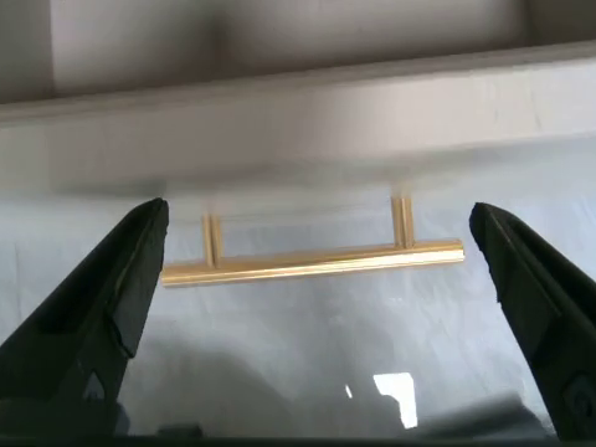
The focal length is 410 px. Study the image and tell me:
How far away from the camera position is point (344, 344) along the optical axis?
55.0 centimetres

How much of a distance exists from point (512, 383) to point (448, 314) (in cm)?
12.3

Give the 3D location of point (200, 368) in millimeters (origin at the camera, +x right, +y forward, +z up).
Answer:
(-136, 562, -202)

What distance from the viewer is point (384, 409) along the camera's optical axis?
22.23 inches

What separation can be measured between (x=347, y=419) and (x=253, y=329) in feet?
0.609

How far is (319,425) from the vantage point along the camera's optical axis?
57.8 centimetres

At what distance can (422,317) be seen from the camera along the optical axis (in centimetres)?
54.1

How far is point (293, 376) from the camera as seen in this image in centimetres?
56.0

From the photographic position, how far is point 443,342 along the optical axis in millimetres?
541

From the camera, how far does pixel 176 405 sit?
566mm

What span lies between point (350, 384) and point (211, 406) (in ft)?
0.650

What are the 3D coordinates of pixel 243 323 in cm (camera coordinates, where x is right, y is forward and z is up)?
(-7.5, 55.6, -13.7)

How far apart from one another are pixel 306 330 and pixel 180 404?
8.14 inches

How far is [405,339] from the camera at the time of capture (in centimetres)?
54.5

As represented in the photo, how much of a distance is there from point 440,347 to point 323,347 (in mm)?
155

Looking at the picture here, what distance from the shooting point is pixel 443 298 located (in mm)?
539

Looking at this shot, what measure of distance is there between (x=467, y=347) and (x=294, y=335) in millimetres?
229

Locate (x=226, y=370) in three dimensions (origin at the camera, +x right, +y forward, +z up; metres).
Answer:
(-0.100, 0.561, -0.204)
